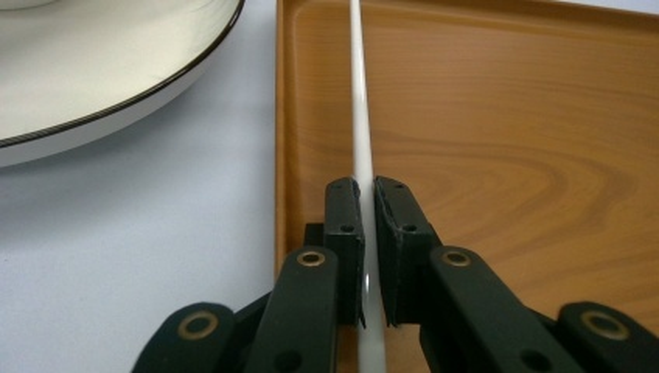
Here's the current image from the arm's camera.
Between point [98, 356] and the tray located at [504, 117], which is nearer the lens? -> Point [98, 356].
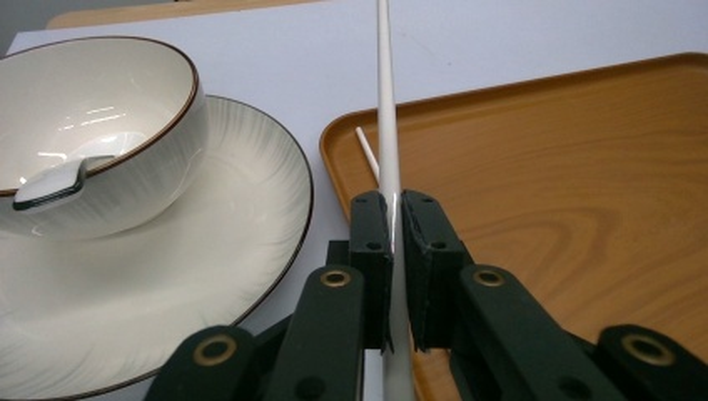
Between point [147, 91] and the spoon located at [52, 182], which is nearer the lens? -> The spoon located at [52, 182].
